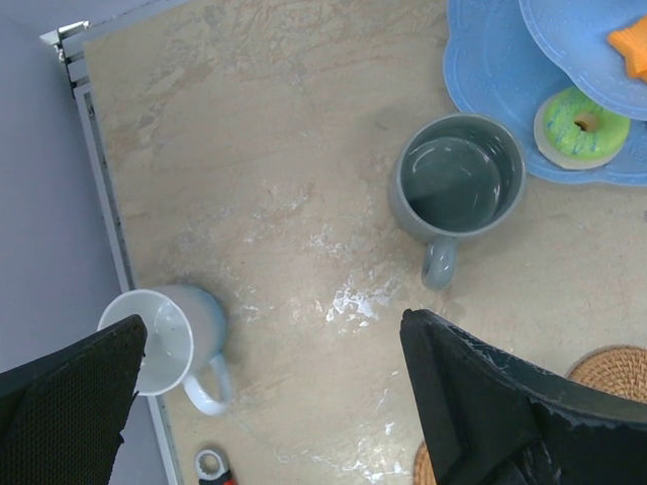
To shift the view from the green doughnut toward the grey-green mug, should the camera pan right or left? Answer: left
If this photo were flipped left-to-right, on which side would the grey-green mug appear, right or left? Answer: left
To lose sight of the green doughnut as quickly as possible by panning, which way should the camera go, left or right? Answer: left
